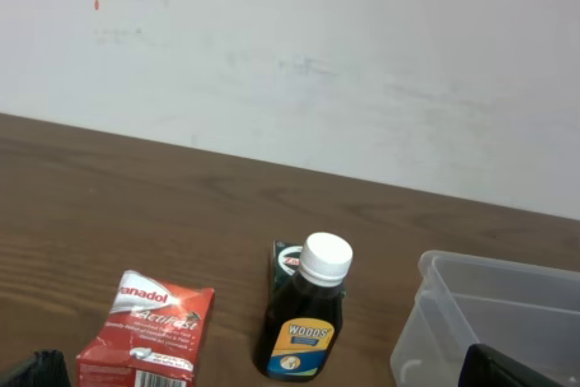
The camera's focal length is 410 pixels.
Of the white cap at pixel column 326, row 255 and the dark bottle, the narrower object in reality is the white cap.
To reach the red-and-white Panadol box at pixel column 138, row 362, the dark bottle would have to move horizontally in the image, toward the left.
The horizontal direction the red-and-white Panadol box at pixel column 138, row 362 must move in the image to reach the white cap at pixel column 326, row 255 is right.
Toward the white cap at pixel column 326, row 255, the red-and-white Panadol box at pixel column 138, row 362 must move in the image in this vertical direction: up.
